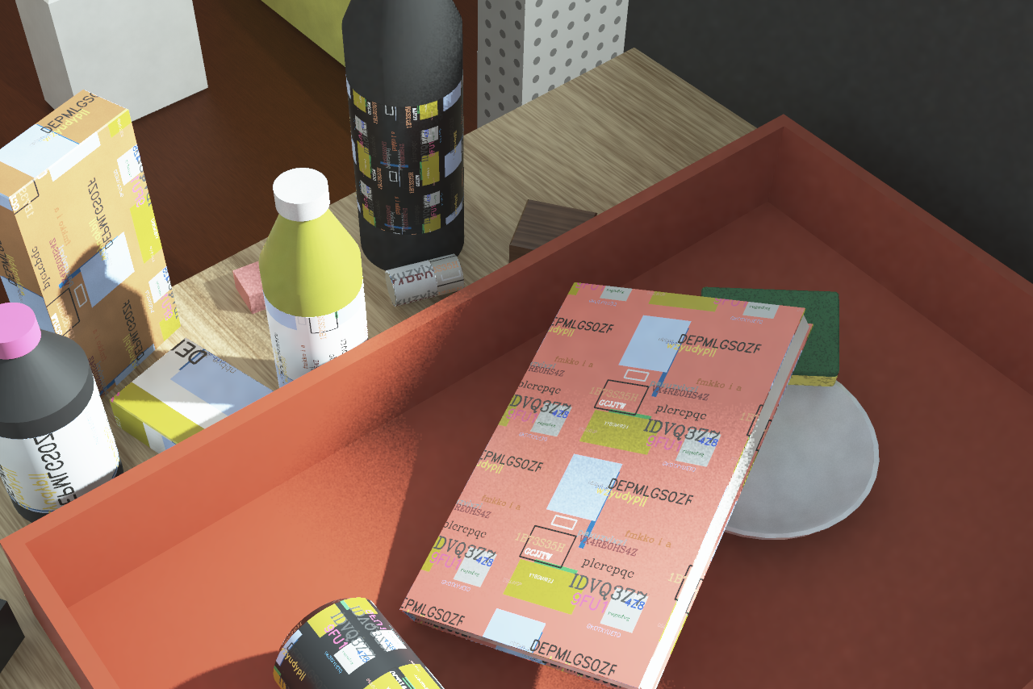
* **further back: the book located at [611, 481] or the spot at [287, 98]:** The spot at [287, 98].
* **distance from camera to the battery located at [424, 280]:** 91.0 centimeters.
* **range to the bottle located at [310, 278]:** 74.6 centimeters.
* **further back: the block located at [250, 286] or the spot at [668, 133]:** The spot at [668, 133].
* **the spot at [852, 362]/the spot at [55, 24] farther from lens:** The spot at [55, 24].
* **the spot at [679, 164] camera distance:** 103.4 centimeters.
